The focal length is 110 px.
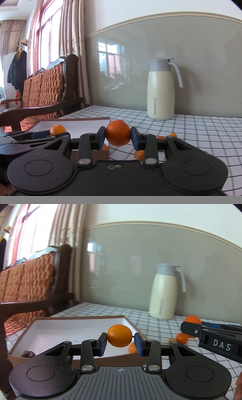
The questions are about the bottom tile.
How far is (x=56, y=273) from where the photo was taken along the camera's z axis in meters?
0.590

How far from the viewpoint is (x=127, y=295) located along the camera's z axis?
0.689m

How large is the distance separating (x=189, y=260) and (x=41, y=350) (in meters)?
0.798

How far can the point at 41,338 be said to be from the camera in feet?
0.914

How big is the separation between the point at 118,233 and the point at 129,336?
27.45 inches

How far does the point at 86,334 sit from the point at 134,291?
42.0cm

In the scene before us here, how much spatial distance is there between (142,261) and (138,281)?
0.408ft

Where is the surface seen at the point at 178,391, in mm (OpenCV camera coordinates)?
(28, 40, 38)

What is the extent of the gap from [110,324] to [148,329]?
0.486 feet

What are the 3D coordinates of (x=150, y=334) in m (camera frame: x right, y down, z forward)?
(0.105, 0.095, 0.383)

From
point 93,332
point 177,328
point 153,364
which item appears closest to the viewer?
point 153,364

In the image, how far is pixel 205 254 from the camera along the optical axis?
0.492 metres

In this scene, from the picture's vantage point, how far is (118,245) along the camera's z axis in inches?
24.87

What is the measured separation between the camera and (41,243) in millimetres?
898

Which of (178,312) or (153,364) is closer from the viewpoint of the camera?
(153,364)

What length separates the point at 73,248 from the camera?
65.0 centimetres

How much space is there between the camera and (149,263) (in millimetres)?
610

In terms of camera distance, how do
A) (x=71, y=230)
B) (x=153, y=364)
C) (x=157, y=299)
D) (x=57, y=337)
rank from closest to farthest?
(x=153, y=364), (x=57, y=337), (x=157, y=299), (x=71, y=230)

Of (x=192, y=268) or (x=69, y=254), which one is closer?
(x=192, y=268)

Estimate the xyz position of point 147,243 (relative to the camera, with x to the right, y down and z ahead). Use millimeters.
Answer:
(157, -388, 583)

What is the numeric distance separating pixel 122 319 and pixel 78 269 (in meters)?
0.513

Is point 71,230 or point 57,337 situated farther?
point 71,230

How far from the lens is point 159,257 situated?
23.02 inches
